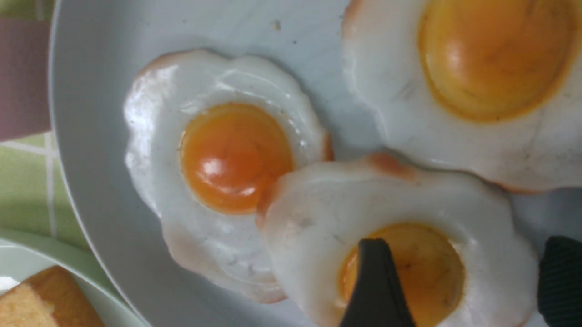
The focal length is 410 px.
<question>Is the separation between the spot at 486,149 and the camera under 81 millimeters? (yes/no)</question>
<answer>no</answer>
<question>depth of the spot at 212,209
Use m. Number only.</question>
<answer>0.14</answer>
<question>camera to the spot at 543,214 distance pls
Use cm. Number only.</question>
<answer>12</answer>
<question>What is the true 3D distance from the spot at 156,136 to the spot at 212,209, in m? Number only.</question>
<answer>0.03</answer>
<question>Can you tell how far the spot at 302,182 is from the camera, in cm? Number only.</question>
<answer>12</answer>
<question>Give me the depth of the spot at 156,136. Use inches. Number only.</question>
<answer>5</answer>
